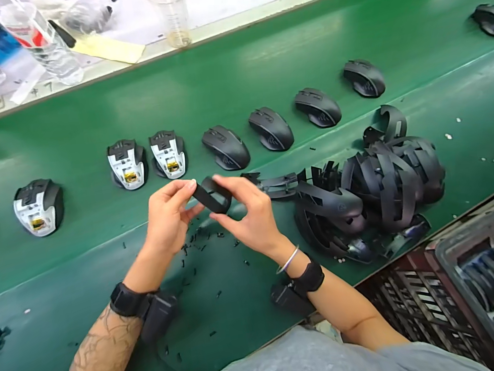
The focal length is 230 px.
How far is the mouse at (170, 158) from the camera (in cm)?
50.8
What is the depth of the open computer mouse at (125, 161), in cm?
50.0
